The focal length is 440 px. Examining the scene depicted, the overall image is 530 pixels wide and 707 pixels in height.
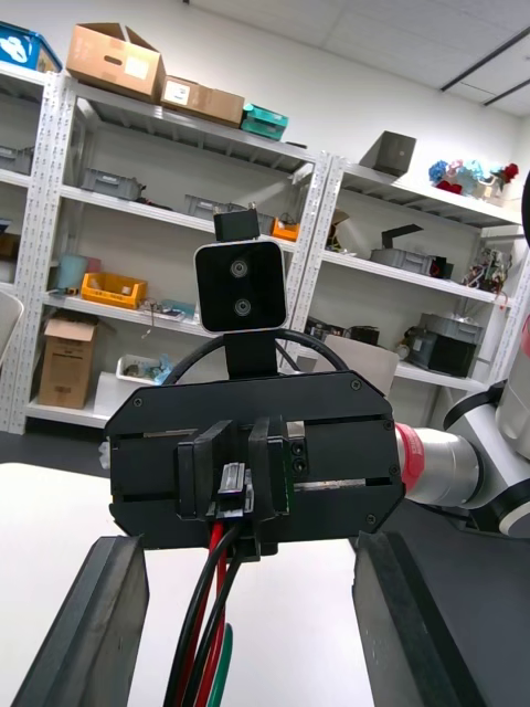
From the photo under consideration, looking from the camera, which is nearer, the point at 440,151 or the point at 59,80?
the point at 59,80

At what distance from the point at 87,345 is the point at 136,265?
0.600 meters

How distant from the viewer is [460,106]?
2.879m

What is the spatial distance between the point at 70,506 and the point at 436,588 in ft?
5.812

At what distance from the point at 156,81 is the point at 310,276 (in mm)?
1257

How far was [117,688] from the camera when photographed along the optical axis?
84 mm

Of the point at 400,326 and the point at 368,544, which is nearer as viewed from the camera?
the point at 368,544

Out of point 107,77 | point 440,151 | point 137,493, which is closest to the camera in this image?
point 137,493

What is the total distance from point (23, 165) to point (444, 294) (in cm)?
272.7

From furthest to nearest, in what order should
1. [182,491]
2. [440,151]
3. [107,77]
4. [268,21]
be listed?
[440,151]
[268,21]
[107,77]
[182,491]

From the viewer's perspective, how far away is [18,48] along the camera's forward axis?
2103 millimetres

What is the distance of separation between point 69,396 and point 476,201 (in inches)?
105.24

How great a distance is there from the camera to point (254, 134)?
223.9 cm

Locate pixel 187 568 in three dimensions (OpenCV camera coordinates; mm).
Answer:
(-117, 343, 682)

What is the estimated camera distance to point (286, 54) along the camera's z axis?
2.645m

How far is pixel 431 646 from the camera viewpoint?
0.247 feet

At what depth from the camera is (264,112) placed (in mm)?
2140

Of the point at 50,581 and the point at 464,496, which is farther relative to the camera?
the point at 50,581

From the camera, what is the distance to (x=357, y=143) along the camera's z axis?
2810 millimetres

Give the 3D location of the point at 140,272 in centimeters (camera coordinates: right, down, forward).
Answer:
(-74.7, -49.4, 268.8)

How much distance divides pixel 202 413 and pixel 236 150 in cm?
259.3

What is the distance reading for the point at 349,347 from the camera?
2.283 metres

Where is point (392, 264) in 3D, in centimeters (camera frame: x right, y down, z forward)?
(82.0, -54.6, 270.2)
